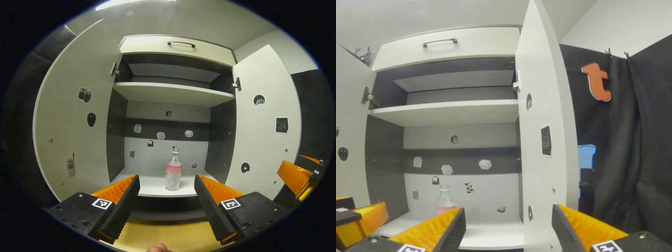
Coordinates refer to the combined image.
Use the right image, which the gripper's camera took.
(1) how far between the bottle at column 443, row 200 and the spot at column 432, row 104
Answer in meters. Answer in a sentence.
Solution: distance from the bottle at column 443, row 200 to the spot at column 432, row 104 is roughly 0.340 meters
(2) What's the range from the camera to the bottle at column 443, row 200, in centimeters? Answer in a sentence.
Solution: The bottle at column 443, row 200 has a depth from the camera of 47.6 centimeters.
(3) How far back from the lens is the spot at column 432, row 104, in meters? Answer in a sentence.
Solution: Seen from the camera, the spot at column 432, row 104 lies at a depth of 0.433 meters.
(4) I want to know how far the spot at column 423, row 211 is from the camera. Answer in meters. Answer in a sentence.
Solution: In camera coordinates, the spot at column 423, row 211 has a depth of 0.618 meters.
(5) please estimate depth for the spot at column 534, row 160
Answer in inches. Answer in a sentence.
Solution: From the viewpoint of this photo, the spot at column 534, row 160 is 11.3 inches away.
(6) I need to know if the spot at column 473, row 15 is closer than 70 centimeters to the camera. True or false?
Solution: false
